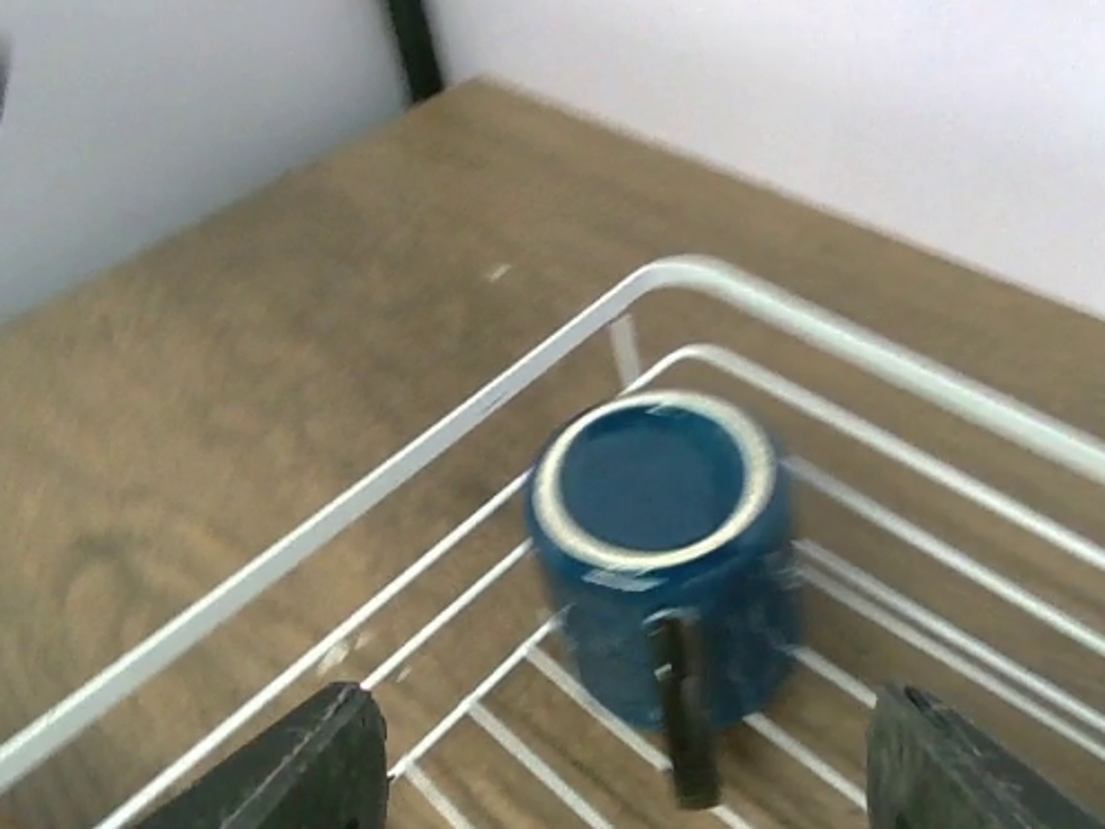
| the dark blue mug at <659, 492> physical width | 73 mm. |
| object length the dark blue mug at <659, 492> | 111 mm. |
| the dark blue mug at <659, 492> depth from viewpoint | 262 mm. |
